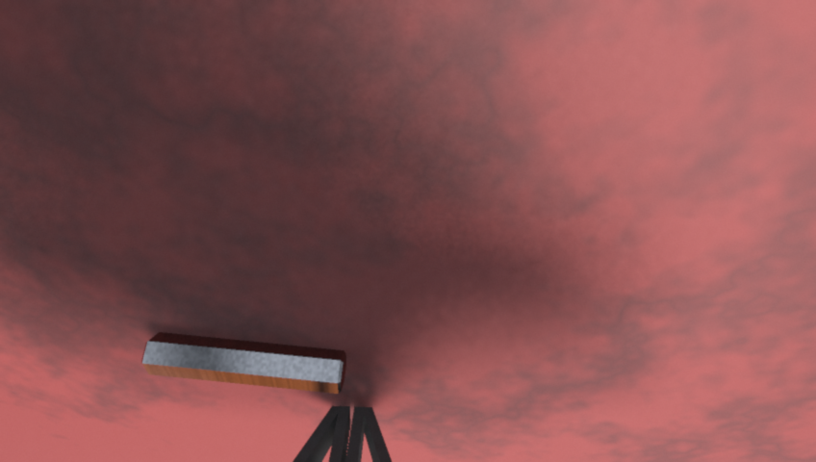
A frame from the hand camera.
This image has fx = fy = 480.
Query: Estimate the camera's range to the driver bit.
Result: 8.3 centimetres.
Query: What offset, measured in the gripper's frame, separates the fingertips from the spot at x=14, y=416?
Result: Left 8.6 centimetres, then down 1.7 centimetres, then forward 1.3 centimetres.
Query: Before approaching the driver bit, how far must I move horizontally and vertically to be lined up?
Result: Left 1.7 centimetres, then up 2.1 centimetres.
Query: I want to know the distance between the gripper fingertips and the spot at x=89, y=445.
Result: 8.2 centimetres.
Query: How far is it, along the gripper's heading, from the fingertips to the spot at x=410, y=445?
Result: 0.7 centimetres.
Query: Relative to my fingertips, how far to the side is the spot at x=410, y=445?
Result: Right 1.2 centimetres.
